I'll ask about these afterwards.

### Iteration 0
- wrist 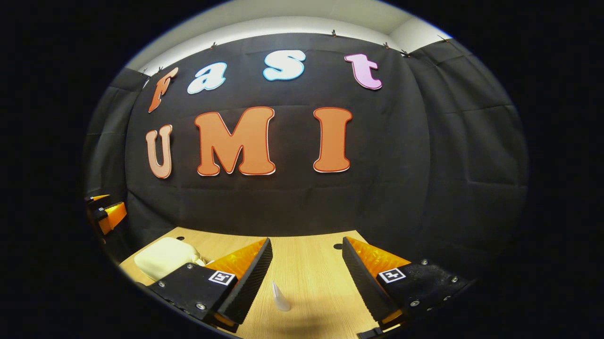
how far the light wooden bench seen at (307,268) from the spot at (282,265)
~0.097 m.

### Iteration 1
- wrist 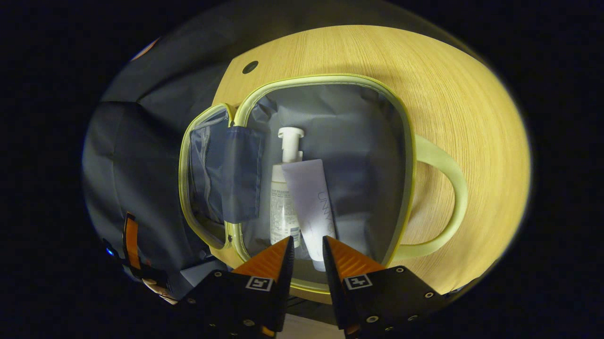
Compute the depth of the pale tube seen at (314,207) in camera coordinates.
~0.173 m.
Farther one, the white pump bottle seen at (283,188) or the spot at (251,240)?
The spot at (251,240).
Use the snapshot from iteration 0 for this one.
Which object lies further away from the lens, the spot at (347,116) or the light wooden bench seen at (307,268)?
The spot at (347,116).
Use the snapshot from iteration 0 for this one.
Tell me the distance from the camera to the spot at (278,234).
~0.697 m.
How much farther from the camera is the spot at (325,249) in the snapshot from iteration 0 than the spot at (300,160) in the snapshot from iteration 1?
0.374 m.
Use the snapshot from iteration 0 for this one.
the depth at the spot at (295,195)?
~0.657 m.
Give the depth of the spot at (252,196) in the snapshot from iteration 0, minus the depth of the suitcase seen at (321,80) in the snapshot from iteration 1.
0.490 m.
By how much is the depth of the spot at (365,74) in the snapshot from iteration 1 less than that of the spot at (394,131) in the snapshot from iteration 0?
0.456 m.
